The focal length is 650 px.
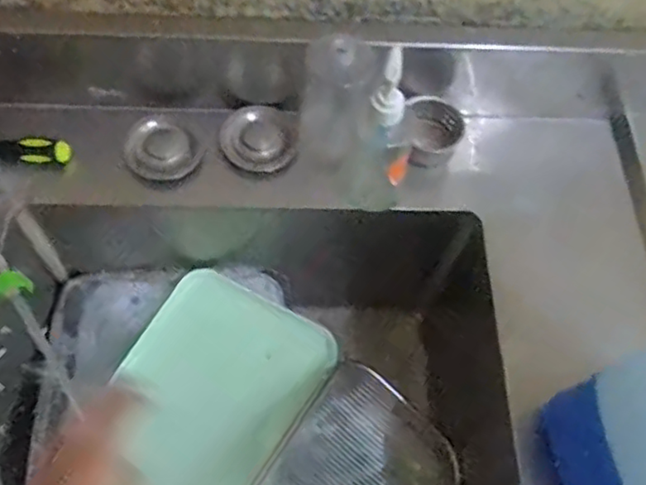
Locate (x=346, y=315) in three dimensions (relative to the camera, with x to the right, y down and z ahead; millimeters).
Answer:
(36, 110, 975)

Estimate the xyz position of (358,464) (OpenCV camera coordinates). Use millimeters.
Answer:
(43, 269, 785)

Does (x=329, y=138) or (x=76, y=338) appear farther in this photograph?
(x=76, y=338)

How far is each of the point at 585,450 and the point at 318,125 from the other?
41.1cm

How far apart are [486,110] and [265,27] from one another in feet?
0.910

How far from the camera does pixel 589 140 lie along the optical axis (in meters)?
0.740

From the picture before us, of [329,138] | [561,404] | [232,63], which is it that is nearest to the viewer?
[561,404]

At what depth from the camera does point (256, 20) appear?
0.699 m

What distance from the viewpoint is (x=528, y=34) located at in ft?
2.317

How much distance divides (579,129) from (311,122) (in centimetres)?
31.4

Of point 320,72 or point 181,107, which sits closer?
point 320,72

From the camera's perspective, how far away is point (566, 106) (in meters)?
0.749

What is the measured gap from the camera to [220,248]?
0.848 meters

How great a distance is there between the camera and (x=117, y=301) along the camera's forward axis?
828mm

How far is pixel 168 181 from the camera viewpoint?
0.703 metres

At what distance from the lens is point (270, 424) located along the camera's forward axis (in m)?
0.747

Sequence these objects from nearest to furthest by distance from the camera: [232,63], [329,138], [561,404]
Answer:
[561,404] → [329,138] → [232,63]

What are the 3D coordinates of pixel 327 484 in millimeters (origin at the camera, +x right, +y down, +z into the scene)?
(5, 281, 752)

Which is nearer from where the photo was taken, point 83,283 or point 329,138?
point 329,138

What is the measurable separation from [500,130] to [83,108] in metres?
0.481

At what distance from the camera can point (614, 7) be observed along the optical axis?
70.9 cm

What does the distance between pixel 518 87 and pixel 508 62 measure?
0.127 ft

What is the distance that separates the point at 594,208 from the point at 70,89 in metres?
0.583
